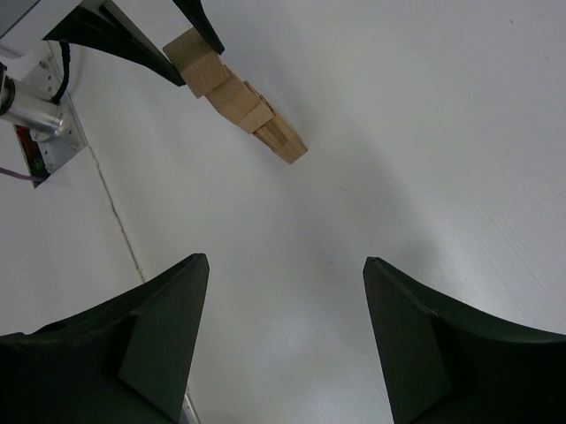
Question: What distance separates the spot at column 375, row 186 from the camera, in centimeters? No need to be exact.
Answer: around 41 cm

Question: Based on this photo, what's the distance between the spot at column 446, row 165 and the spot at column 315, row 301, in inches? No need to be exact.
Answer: around 8 in

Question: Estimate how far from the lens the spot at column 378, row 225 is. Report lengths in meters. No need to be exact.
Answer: around 0.40 m

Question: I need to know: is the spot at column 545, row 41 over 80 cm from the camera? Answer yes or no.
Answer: no

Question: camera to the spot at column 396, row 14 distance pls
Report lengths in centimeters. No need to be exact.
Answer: around 42 cm

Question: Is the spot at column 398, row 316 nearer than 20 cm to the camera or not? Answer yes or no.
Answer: yes

